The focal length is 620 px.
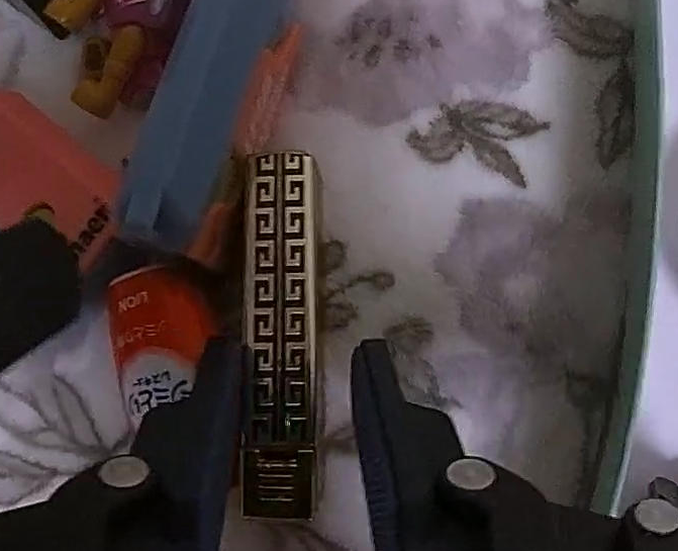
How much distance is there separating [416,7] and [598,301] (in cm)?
9.1

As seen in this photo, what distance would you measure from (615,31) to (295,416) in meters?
0.13

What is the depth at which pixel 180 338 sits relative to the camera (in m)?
0.13

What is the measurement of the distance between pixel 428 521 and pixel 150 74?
5.15 inches

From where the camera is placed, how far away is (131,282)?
0.436ft

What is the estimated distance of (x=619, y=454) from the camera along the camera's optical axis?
0.10 meters

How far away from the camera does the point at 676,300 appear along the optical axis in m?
0.13

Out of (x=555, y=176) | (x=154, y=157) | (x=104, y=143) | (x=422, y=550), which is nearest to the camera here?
(x=422, y=550)

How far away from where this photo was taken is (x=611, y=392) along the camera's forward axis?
131 millimetres

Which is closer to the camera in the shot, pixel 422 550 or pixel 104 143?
pixel 422 550

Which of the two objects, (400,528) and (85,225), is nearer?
(400,528)

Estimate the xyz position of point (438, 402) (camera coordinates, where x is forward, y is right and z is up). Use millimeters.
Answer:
(137, 22, -29)

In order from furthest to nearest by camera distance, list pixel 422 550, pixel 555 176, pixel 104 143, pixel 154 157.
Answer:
pixel 104 143 > pixel 555 176 > pixel 154 157 > pixel 422 550

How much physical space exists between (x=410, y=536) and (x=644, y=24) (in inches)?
4.98

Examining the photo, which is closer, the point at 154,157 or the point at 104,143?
the point at 154,157

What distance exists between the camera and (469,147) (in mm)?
148

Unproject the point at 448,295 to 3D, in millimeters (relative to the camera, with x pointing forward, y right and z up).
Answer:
(142, 25, -5)

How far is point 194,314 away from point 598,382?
0.301 ft

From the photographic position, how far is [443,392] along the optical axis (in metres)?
0.14

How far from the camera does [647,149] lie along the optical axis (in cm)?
12.1

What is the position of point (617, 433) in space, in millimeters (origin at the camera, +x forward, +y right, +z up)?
(107, 53, -31)

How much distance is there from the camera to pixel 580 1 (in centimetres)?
15.1

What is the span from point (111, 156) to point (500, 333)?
11.2 cm
